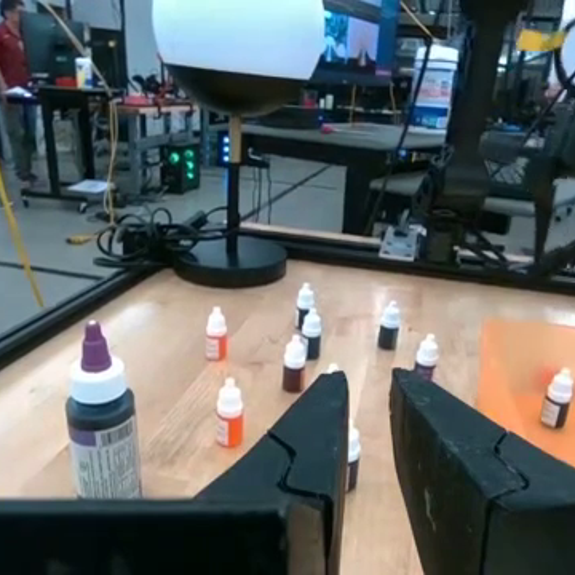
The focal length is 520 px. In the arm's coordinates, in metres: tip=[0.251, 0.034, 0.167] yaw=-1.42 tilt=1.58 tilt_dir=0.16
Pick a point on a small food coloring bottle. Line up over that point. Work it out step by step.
Small food coloring bottle: pixel (561, 388)
Spot straight below the gripper: below the picture
Gap right in the picture ≈ 0.187 m
Gap up in the picture ≈ 0.255 m
Picture right, in the arm's axes = (cos(yaw), sin(yaw)) = (cos(-1.42), sin(-1.42)) = (0.150, -0.989)
Picture up, in the arm's axes = (-sin(yaw), cos(yaw)) = (0.989, 0.150)
Move = gap right · picture right + gap up · picture up = 0.187 · (0.150, -0.989) + 0.255 · (0.989, 0.150) = (0.280, -0.147) m
Target = tip + move = (0.251, 0.034) + (0.280, -0.147) = (0.531, -0.113) m
Distance to move = √(0.280² + (-0.147)²) = 0.316 m
Lined up already (within 0.02 m)? 0.316 ≥ 0.02, so no
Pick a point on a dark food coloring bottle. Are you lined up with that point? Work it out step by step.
Dark food coloring bottle: pixel (296, 356)
Spot straight below the gripper: below the picture
Gap right in the picture ≈ -0.018 m
Gap up in the picture ≈ 0.286 m
Picture right, in the arm's axes = (cos(yaw), sin(yaw)) = (cos(-1.42), sin(-1.42)) = (0.150, -0.989)
Picture up, in the arm's axes = (-sin(yaw), cos(yaw)) = (0.989, 0.150)
Move = gap right · picture right + gap up · picture up = -0.018 · (0.150, -0.989) + 0.286 · (0.989, 0.150) = (0.280, 0.061) m
Target = tip + move = (0.251, 0.034) + (0.280, 0.061) = (0.531, 0.095) m
Distance to move = √(0.280² + 0.061²) = 0.287 m
Lined up (within 0.02 m)? 0.287 ≥ 0.02, so no
